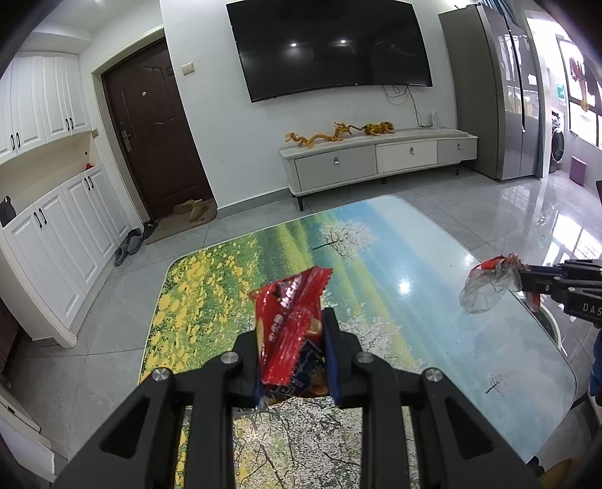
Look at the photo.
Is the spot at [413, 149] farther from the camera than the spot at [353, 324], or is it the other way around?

the spot at [413, 149]

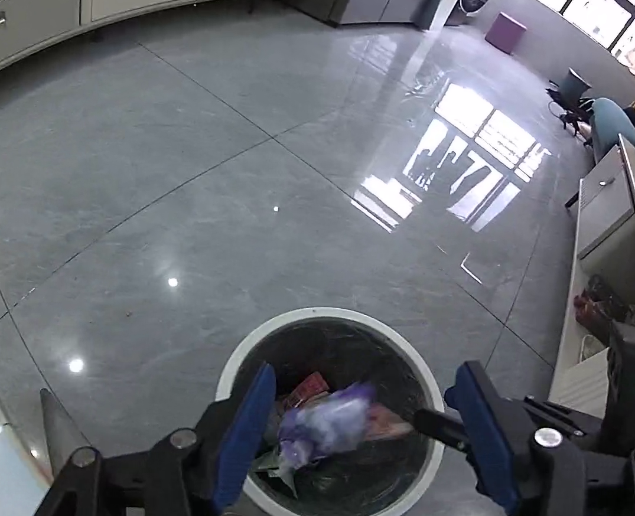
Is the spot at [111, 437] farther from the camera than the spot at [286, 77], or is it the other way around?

the spot at [286, 77]

